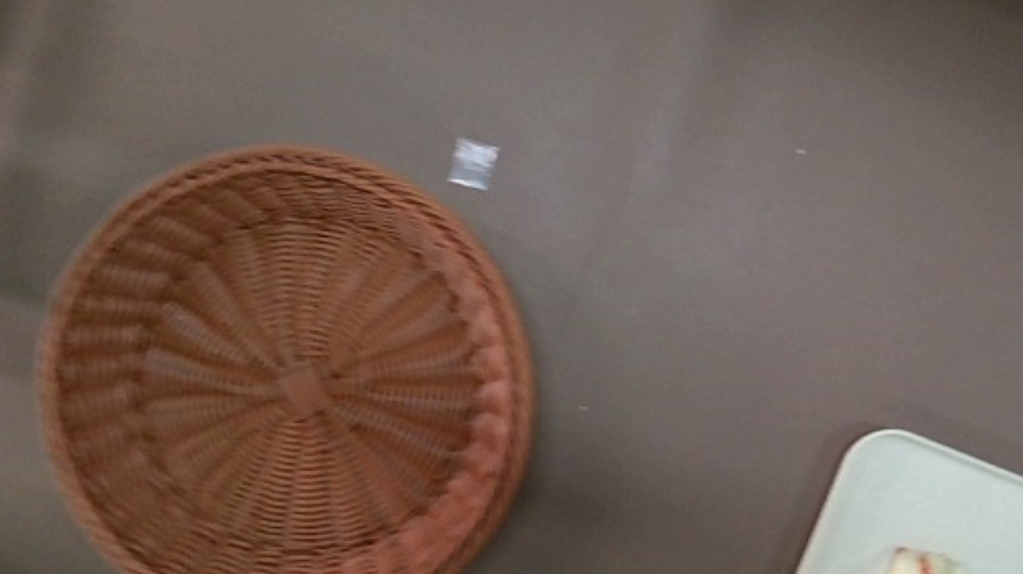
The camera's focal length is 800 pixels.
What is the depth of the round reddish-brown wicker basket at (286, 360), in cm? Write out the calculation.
Physical span ~ 29.4 cm
Edge pixels: (40, 377), (531, 400)
Span in the image = sqrt((531 - 40)**2 + (400 - 377)**2) = 492 px
Distance = focal length * physical span / span in the image = 800 * 29.4 / 492 = 47.8 cm
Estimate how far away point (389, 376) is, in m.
0.520
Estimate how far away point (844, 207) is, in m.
0.536
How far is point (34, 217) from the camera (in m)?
0.526
